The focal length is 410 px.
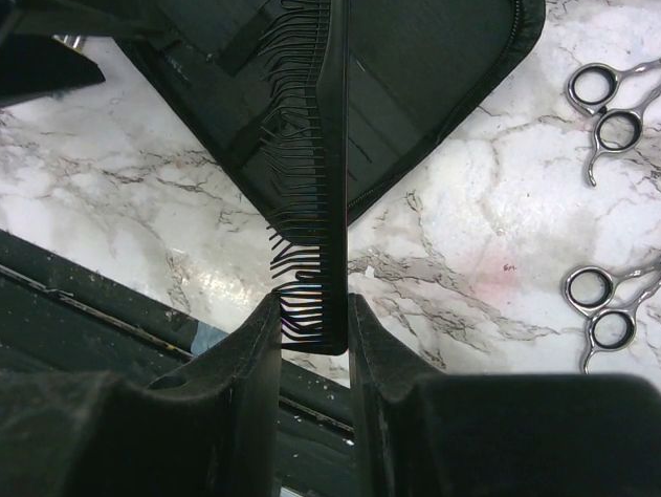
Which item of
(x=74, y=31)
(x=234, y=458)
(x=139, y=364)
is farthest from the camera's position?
(x=139, y=364)

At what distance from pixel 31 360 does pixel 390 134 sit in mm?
292

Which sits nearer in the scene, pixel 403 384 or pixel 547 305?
pixel 403 384

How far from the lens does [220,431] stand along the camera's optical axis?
0.06 metres

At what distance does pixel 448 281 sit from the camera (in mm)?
248

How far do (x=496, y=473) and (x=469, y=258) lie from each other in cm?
22.9

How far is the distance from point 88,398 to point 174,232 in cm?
25.4

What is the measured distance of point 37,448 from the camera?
3.1cm

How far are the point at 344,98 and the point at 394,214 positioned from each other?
0.484 feet

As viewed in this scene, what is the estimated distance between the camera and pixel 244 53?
0.26 metres

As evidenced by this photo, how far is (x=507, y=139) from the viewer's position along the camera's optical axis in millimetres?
242

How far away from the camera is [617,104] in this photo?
0.764 ft

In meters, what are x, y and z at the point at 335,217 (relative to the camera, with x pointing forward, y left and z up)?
(0.123, -0.002, 0.009)

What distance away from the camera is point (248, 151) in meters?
0.26

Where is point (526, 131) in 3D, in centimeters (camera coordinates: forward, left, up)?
(24.0, -11.6, 6.9)

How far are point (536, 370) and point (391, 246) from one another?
113 mm

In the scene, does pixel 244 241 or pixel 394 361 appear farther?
pixel 244 241

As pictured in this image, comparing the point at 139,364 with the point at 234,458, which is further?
the point at 139,364

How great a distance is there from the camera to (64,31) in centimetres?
17.1

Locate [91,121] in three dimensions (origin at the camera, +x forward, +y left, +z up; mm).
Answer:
(282, 164, 87)

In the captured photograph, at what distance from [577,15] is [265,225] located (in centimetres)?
22.3

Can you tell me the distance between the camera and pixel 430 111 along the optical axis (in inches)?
9.54

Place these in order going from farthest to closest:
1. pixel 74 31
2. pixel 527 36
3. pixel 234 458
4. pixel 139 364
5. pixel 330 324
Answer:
pixel 139 364
pixel 527 36
pixel 74 31
pixel 330 324
pixel 234 458
